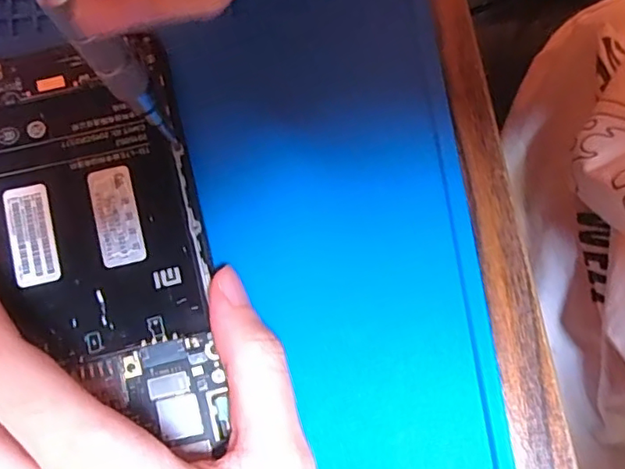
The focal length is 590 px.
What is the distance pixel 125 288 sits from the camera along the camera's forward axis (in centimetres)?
17.0

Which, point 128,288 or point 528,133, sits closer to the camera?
point 128,288

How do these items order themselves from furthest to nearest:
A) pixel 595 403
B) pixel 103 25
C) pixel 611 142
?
pixel 595 403
pixel 611 142
pixel 103 25

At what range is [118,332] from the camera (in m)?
0.166

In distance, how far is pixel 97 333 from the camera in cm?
16.6

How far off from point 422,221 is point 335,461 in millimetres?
77

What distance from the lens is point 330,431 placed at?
16.8 centimetres

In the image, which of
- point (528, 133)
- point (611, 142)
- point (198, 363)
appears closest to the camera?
point (198, 363)

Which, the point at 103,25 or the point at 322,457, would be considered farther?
the point at 322,457

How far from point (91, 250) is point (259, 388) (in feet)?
0.219

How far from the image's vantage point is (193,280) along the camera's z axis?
6.74 inches

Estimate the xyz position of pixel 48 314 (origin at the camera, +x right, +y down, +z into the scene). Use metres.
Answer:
(-0.076, 0.023, 0.166)

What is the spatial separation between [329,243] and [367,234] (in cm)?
1.2

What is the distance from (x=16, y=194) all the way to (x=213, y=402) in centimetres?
8.6

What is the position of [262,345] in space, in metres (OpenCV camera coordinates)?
(-0.013, 0.029, 0.154)

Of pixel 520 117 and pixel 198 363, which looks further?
pixel 520 117

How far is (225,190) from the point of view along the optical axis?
184 millimetres

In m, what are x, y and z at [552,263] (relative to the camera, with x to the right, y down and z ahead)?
(0.143, 0.018, 0.359)

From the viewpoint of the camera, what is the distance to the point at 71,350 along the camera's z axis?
16.3cm

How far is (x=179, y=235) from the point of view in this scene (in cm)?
17.4

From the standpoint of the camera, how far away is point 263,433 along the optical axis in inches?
5.65

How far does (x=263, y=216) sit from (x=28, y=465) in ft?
0.310
